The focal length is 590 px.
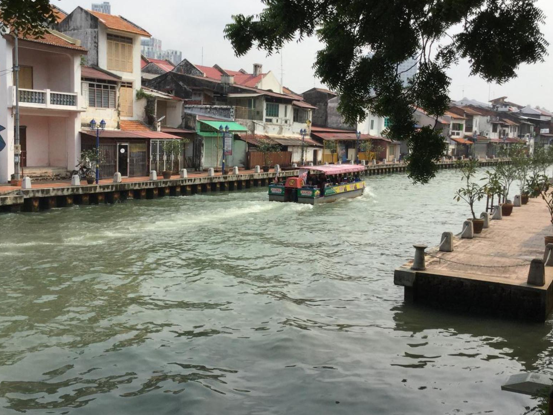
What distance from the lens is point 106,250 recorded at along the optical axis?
53.5 ft

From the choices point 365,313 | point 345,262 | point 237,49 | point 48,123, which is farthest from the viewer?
point 48,123

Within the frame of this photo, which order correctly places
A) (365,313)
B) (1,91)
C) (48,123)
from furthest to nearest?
(48,123) > (1,91) > (365,313)

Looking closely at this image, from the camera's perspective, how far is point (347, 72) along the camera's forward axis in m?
5.49

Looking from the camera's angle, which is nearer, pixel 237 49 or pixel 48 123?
pixel 237 49

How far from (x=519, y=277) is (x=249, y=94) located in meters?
31.7

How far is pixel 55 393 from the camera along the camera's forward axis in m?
7.69

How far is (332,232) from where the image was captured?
21.0 metres

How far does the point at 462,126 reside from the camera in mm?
73317

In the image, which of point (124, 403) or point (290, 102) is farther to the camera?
point (290, 102)

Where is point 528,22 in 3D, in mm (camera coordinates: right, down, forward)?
(2195, -1612, 5172)

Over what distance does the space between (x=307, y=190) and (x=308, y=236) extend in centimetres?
796

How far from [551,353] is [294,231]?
1161cm

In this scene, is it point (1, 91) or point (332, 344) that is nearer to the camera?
point (332, 344)

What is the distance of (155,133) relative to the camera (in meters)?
31.9

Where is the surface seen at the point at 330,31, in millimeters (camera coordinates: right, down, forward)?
(527, -1721, 5741)

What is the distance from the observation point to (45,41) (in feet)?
84.4

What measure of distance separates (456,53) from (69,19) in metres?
31.9

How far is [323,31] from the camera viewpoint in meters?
5.80

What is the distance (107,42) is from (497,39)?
99.4ft

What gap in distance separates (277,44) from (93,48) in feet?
96.3

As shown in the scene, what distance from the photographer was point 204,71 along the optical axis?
4583cm

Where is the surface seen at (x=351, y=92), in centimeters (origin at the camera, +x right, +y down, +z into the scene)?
(70, -106, 544)
